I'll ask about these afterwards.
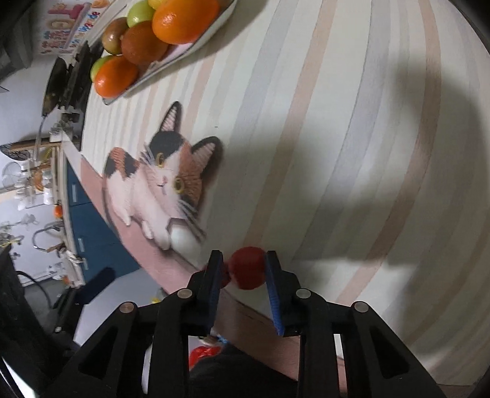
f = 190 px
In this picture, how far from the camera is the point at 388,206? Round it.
The point at 388,206 sits about 10 cm away.

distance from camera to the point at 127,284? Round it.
About 145 cm.

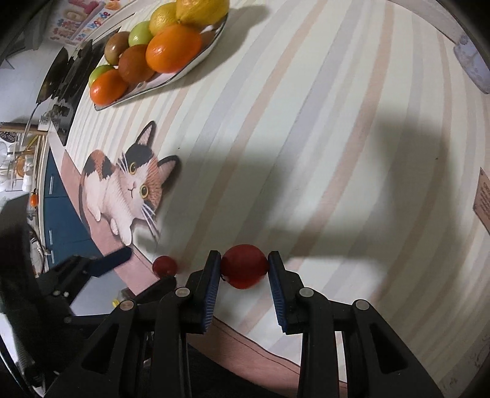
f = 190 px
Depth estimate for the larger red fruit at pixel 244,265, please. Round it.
It's roughly 12 cm from the lens.

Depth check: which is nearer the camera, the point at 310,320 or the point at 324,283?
the point at 310,320

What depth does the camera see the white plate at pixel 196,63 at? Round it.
It's roughly 15 cm from the lens.

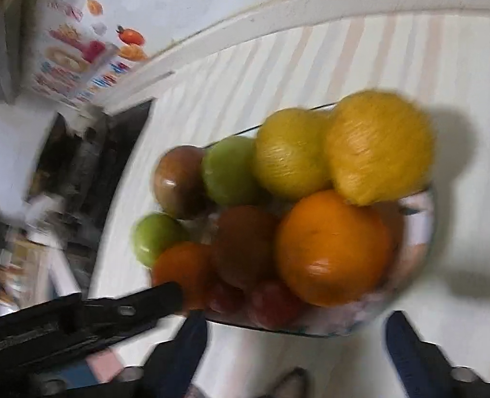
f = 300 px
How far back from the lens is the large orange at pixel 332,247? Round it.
Approximately 13 cm.

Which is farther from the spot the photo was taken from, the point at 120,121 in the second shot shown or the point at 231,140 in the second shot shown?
The more distant is the point at 120,121 in the second shot shown.

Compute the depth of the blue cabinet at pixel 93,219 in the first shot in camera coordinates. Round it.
It's 110 cm away.

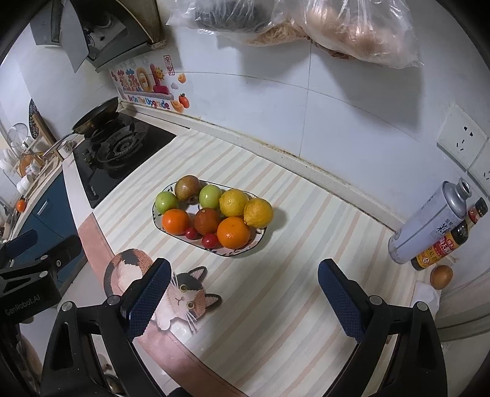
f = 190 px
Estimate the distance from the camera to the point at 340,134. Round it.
Around 33 cm.

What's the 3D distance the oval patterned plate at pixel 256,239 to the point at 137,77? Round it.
Estimated: 89 cm.

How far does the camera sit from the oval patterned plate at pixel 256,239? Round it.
Maybe 37 cm.

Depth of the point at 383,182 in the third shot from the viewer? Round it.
The depth is 12 cm.

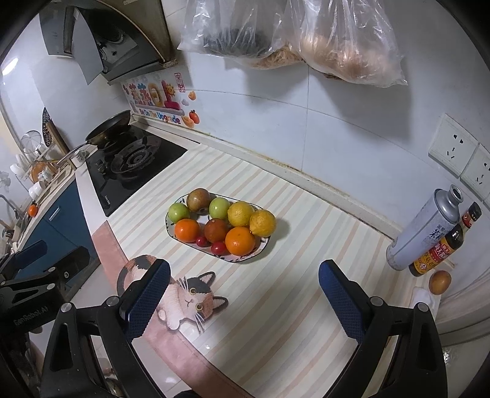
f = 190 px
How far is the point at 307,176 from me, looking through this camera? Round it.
Roughly 49 cm from the viewpoint.

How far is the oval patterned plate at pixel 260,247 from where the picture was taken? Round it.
It's 41 cm away.

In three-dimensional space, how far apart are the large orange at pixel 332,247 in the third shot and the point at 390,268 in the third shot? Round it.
My estimate is 4 cm.

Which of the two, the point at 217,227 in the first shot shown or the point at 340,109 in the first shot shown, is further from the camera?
I think the point at 217,227 in the first shot shown.

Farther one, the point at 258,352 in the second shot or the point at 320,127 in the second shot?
It would be the point at 258,352 in the second shot.

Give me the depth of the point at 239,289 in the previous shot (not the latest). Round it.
34 cm, roughly.

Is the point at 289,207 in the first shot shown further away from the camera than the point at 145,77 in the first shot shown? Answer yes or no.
No

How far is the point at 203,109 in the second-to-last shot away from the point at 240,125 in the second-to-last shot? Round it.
Roughly 16 cm.

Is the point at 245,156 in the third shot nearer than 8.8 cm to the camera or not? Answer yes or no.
No

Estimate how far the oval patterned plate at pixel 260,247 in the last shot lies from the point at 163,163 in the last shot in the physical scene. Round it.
Around 51 cm, point to point.

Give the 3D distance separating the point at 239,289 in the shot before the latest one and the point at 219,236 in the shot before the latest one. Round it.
11 cm

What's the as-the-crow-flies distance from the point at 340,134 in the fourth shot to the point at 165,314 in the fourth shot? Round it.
Looks like 51 cm.

